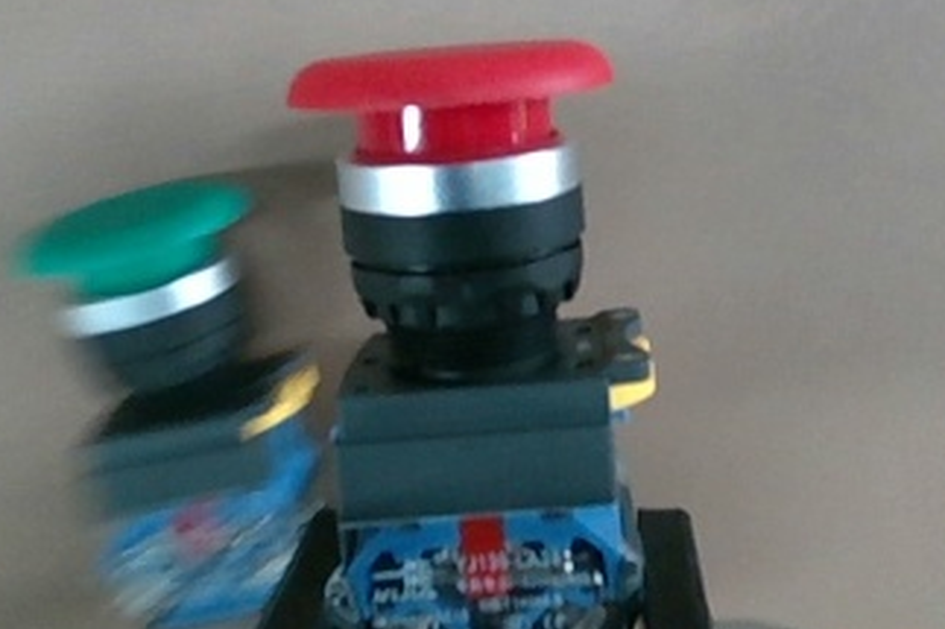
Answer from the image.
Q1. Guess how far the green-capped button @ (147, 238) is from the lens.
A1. Estimated at 20.0 cm.

